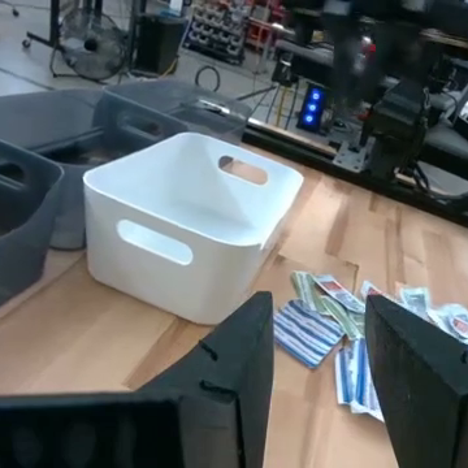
Vertical offset of the long blue-striped packet at (306, 332) w.r.t. gripper axis, tool frame.
down 14.3 centimeters
Where along the depth axis is the long blue-striped packet at (306, 332), counting from the camera?
36.0 centimeters
